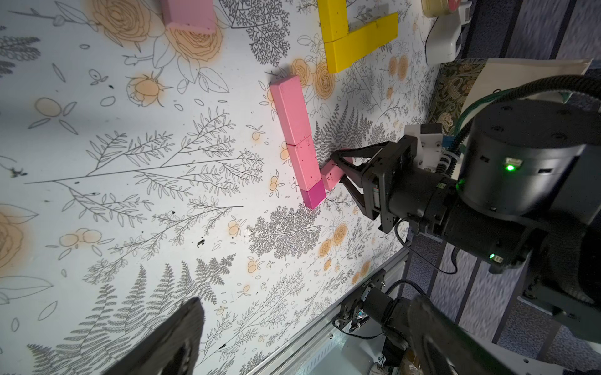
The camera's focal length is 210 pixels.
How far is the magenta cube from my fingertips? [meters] 0.184
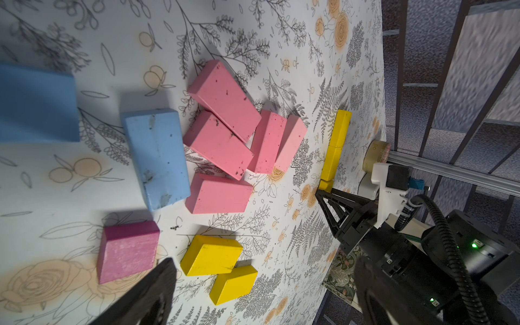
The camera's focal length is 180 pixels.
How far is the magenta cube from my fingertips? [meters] 0.091
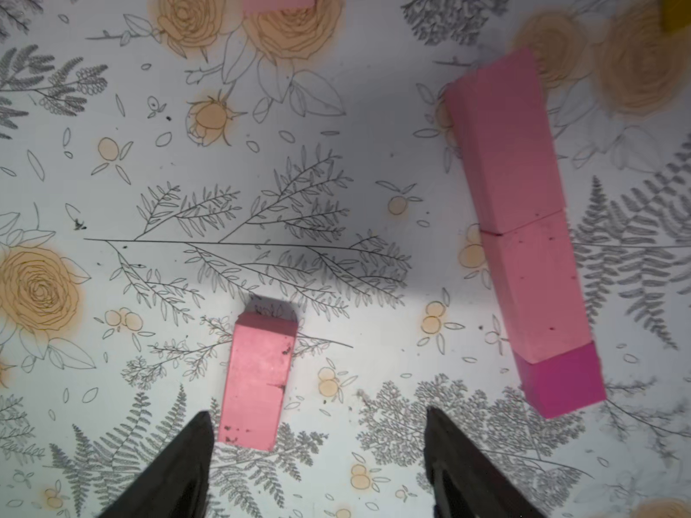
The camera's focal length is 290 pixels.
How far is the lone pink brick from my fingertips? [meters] 0.051
